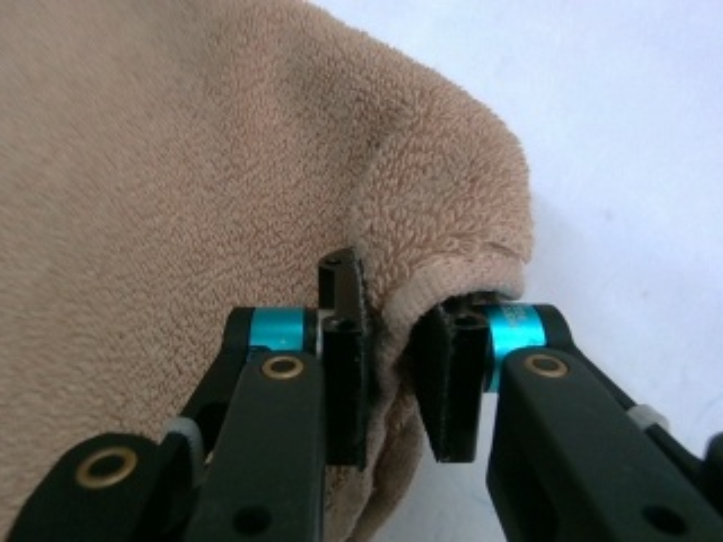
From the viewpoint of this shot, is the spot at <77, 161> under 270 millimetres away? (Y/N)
Y
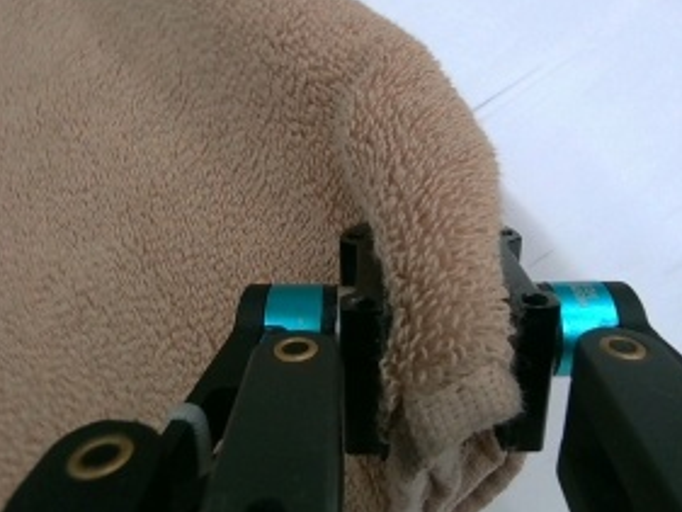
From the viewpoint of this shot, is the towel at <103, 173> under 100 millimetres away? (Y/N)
N
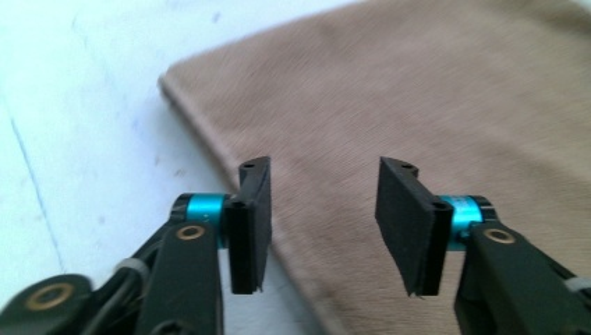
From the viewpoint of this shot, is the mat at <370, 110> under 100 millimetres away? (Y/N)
N
